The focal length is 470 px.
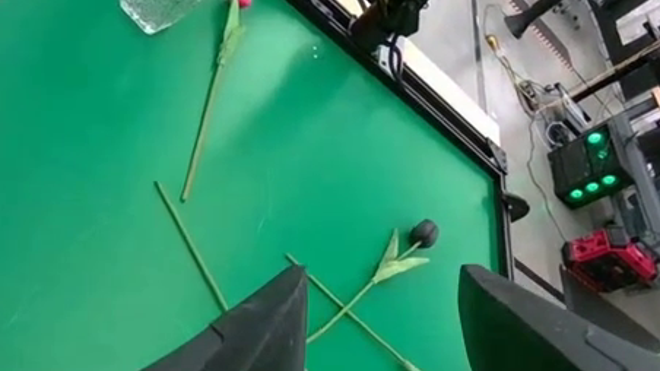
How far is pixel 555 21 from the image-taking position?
5.16 metres

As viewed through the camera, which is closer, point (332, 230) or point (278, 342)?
point (278, 342)

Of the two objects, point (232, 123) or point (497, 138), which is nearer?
point (232, 123)

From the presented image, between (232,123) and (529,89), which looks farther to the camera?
(529,89)

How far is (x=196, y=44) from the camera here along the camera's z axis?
548 millimetres

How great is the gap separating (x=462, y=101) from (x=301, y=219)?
56.0 cm

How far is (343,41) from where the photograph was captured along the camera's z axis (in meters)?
0.75

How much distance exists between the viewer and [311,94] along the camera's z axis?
0.65 metres

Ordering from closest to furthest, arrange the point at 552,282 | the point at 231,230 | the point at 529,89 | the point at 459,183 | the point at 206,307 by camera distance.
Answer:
the point at 206,307 → the point at 231,230 → the point at 459,183 → the point at 552,282 → the point at 529,89

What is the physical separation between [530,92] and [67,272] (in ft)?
15.14

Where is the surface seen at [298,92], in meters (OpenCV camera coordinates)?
(-0.040, -0.121, 0.630)

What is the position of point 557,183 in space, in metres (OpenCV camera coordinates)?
(1.890, -0.017, 3.846)

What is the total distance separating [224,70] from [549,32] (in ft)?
17.74

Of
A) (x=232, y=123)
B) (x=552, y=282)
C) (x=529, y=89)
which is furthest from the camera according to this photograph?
(x=529, y=89)

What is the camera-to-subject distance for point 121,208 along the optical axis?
15.78 inches

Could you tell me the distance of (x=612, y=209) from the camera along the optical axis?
3892 mm

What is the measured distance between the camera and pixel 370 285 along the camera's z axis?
53.9 centimetres

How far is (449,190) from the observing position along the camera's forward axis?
2.527 feet

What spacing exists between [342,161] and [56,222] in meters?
0.35

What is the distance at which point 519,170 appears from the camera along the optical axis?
3516 millimetres

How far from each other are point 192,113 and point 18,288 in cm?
23.6

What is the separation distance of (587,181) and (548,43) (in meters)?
2.20

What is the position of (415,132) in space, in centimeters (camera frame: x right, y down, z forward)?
(14.3, -8.8, 78.6)
